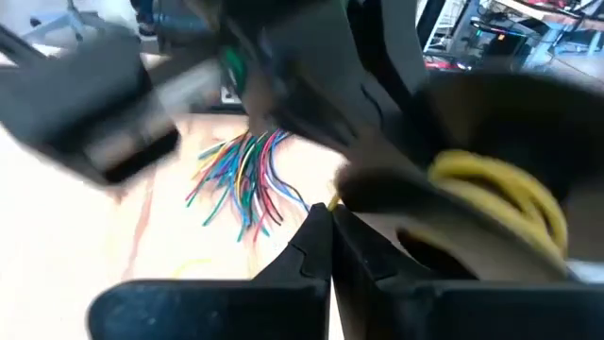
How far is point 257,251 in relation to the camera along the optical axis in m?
0.287

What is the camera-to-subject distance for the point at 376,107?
94 millimetres

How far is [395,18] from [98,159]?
104 millimetres

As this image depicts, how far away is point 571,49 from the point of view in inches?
105.23

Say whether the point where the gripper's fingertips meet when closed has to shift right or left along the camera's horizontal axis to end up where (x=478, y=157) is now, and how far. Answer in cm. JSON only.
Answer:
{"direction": "right", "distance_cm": 3.9}

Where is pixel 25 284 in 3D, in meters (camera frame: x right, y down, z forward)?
(-0.210, 0.089, 0.230)

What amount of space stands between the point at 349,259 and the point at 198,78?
2.87 inches

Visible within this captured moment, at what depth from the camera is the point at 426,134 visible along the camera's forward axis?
0.314ft

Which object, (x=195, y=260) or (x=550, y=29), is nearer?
(x=195, y=260)

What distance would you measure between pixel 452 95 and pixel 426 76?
0.018 metres

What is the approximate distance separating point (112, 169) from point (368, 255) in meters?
0.089

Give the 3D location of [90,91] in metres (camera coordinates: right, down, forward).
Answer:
(-0.051, -0.019, 0.074)

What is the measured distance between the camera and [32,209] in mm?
277

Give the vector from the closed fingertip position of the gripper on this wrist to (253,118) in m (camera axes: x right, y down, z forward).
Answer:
(-0.029, -0.038, 0.012)

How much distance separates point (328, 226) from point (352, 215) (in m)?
0.011

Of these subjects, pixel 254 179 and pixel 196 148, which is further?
pixel 196 148

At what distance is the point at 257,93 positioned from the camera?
0.104 m

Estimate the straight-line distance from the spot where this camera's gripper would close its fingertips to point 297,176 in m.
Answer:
0.266

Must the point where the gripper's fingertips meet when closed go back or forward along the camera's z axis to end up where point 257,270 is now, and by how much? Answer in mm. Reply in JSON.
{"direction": "forward", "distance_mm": 164}

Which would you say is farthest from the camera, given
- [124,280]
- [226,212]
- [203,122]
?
[203,122]

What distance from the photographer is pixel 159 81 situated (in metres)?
0.092

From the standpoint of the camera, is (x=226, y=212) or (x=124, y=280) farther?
(x=226, y=212)

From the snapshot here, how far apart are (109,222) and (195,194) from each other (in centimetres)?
8.1

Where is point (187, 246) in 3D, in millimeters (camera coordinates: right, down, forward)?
(-103, 72, 278)

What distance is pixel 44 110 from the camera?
0.068 metres

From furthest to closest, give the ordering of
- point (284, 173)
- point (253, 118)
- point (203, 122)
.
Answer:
1. point (203, 122)
2. point (284, 173)
3. point (253, 118)

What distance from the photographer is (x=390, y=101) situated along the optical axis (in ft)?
0.314
